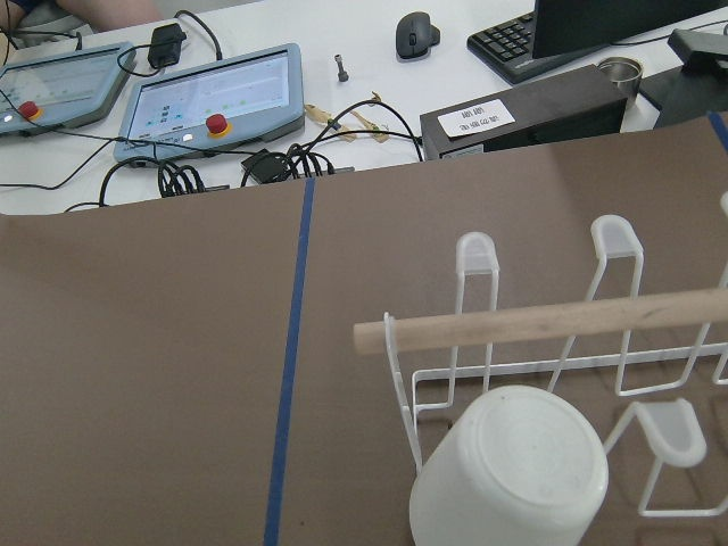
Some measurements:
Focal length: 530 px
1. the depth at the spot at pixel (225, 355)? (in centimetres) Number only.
44.3
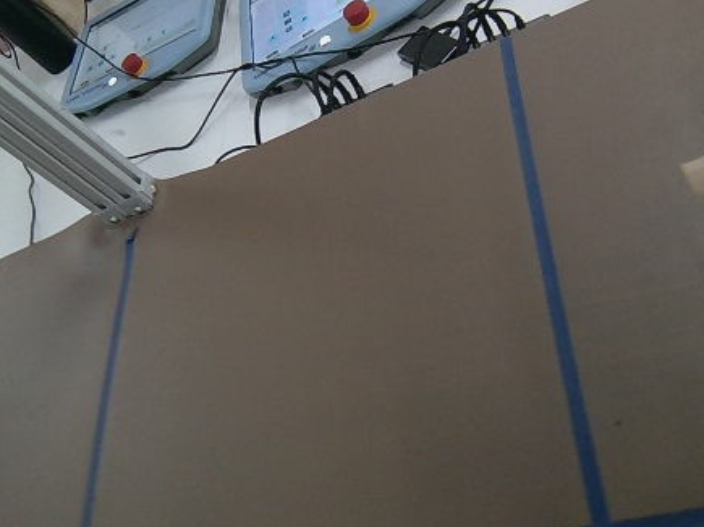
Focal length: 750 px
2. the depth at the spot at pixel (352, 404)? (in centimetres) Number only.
51.3
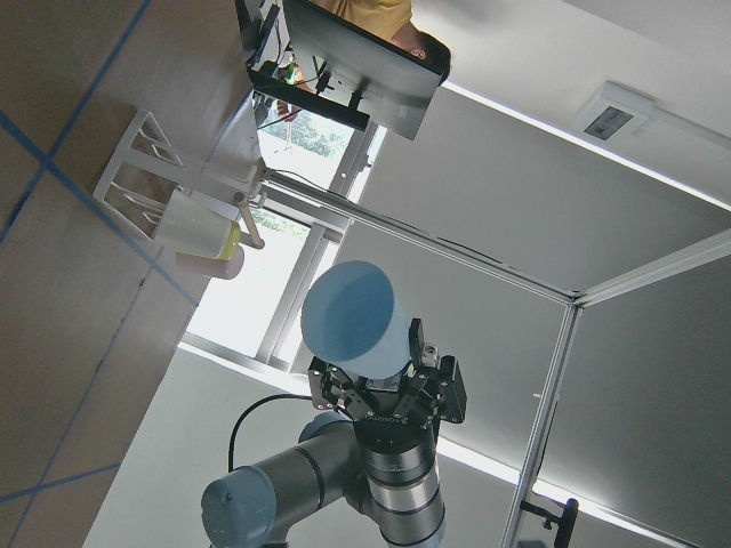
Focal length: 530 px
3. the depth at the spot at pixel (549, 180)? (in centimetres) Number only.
281.7
